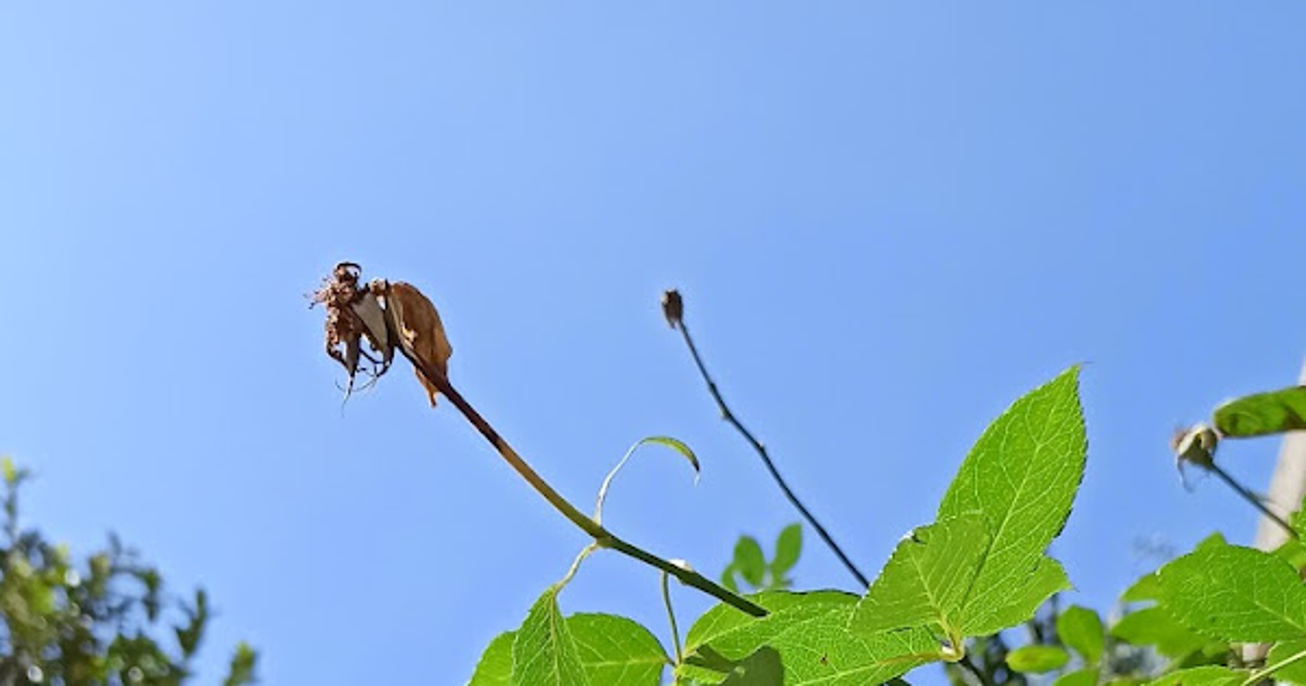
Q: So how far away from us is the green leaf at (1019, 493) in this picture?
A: Approx. 37.1 centimeters
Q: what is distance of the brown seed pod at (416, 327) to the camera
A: Approx. 41.2 centimeters
